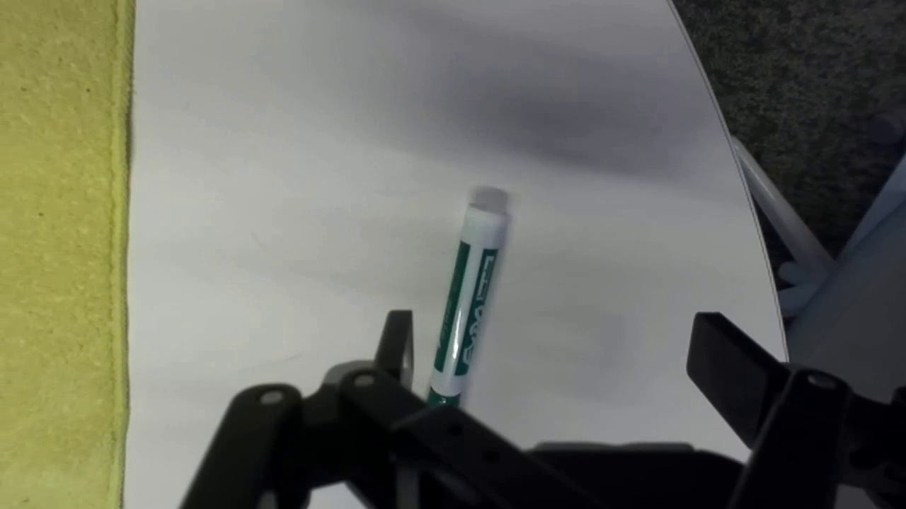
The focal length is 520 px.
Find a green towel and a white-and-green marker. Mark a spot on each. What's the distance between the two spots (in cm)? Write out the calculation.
Green towel: pixel (60, 255), depth ≈ 23.2 cm
White-and-green marker: pixel (466, 305), depth ≈ 24.2 cm
Offset in the image plane ≈ 18.3 cm
Depth offset = 24.2 - 23.2 = 1.0 cm
Straight-line distance = √(offset in the image plane² + depth offset²) = √(18.3² + 1.0²) = 18.3 cm
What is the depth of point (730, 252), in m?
0.265
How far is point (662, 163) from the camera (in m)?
0.249
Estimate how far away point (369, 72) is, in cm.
22.5
